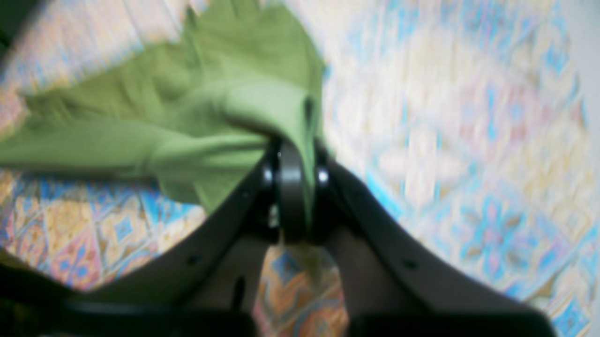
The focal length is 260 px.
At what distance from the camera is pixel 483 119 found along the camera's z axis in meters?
0.260

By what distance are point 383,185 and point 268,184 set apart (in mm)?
202

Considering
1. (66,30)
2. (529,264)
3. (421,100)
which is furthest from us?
(66,30)

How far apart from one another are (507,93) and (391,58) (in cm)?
12.8

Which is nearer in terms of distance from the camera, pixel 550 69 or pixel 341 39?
pixel 550 69

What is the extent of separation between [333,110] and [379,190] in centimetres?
11.2

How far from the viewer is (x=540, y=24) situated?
275 mm

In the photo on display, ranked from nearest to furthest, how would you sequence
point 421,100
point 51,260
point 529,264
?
point 529,264
point 421,100
point 51,260

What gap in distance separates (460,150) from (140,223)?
0.403 meters

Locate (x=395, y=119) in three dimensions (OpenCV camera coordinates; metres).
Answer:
(0.108, -0.056, 0.287)

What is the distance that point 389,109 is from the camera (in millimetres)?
293

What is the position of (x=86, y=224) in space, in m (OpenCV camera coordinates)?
(-0.317, 0.083, 0.379)

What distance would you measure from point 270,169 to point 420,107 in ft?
0.803

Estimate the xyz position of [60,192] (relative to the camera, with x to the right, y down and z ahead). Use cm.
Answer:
(-39.0, 3.8, 41.5)

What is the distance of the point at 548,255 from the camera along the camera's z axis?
0.212m

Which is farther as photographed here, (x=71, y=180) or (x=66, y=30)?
(x=66, y=30)

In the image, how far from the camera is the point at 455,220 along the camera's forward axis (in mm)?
239

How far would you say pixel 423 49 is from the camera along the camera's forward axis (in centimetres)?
30.4

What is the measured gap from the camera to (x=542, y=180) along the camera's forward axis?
0.230 meters

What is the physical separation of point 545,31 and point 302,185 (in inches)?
13.90

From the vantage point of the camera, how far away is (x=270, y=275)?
27.3 centimetres

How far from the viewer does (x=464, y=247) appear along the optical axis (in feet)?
0.756

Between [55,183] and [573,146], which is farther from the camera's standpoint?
[55,183]
